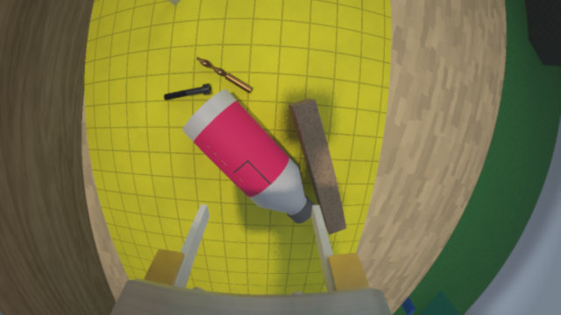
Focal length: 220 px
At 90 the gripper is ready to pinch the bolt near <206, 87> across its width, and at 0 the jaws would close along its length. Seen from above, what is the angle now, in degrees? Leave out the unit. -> 6
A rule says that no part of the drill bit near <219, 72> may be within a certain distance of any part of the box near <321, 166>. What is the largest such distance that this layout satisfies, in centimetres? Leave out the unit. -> 4.1
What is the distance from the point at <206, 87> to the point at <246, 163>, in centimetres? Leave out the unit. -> 9.4
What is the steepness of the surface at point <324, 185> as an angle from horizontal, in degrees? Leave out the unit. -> 0
